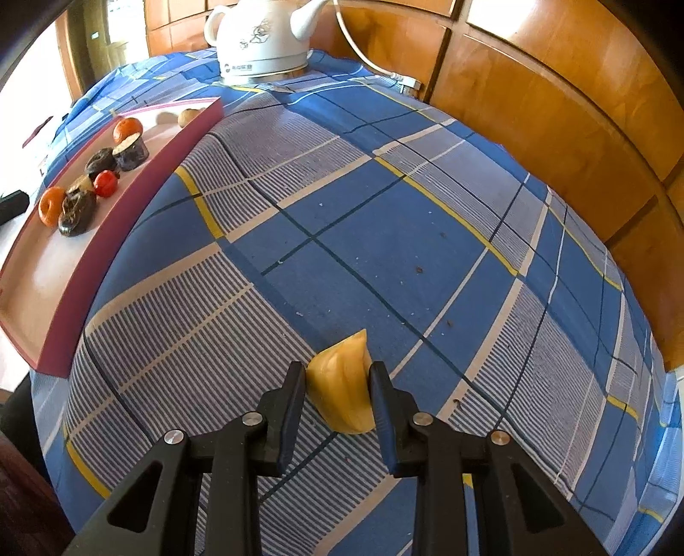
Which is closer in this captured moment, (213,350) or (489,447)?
(489,447)

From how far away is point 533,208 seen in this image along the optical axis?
0.752 ft

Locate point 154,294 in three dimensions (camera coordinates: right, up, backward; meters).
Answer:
(-0.104, 0.003, -0.125)

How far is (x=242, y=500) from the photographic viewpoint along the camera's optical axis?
0.154ft

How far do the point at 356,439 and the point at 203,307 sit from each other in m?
0.113

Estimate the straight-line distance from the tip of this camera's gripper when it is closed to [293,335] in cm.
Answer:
3.2

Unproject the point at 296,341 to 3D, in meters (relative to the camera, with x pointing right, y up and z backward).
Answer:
(-0.022, -0.023, -0.141)

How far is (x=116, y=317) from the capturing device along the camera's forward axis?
0.348ft

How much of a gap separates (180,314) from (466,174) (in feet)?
0.937

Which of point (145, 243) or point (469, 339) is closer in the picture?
point (145, 243)

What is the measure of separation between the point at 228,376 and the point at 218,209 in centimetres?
11.6

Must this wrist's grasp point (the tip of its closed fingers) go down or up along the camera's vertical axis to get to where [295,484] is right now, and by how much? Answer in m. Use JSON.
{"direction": "down", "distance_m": 0.057}

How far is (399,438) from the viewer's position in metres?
0.072

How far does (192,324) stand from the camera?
13.5 cm

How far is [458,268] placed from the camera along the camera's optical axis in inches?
7.01

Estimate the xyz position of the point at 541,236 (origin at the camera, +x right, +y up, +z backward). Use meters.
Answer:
(0.217, 0.067, -0.211)

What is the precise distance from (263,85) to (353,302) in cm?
32.3

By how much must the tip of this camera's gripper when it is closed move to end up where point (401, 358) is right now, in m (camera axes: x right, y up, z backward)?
(0.036, 0.002, -0.016)

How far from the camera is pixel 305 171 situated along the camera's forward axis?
200 mm

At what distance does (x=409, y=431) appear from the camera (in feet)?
0.245

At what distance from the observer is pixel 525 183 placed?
248mm

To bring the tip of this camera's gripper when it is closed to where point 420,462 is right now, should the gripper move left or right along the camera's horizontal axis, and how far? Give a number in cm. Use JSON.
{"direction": "right", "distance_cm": 2.4}

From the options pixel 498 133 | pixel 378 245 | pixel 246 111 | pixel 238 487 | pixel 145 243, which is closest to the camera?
pixel 238 487

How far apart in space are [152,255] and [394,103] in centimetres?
34.8

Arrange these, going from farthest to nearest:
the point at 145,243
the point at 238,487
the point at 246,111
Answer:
the point at 246,111, the point at 145,243, the point at 238,487

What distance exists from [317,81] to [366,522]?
499 millimetres

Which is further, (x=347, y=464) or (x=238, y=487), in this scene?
(x=347, y=464)
